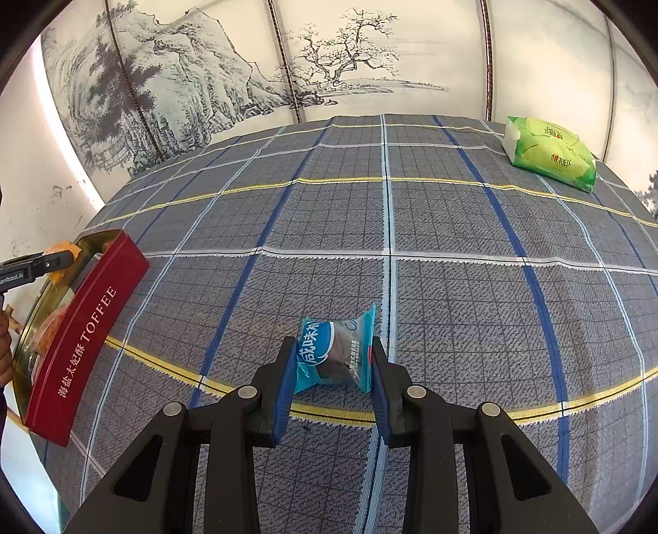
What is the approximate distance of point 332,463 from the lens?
0.306ft

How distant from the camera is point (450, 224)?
0.182 m

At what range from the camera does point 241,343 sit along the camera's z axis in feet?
0.474

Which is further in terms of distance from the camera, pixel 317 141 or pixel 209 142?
pixel 209 142

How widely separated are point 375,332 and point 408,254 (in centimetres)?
6.4

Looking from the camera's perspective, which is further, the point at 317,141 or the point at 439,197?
the point at 317,141

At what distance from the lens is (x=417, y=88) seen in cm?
44.8

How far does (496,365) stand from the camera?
10.7cm

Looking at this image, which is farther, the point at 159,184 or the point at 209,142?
the point at 209,142

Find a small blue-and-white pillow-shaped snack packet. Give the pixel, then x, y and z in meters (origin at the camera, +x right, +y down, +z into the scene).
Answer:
(335, 353), at (0.002, 0.032, 0.102)

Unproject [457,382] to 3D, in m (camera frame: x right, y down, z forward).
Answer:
(0.064, 0.052, 0.108)

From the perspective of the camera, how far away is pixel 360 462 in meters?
0.092

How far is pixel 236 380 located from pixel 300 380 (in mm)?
46

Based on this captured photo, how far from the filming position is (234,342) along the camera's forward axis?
0.145m

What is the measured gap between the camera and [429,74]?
1.355ft

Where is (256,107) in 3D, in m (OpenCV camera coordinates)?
(-0.199, -0.461, 0.547)

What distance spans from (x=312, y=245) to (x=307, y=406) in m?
0.119

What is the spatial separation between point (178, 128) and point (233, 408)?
33.02 inches
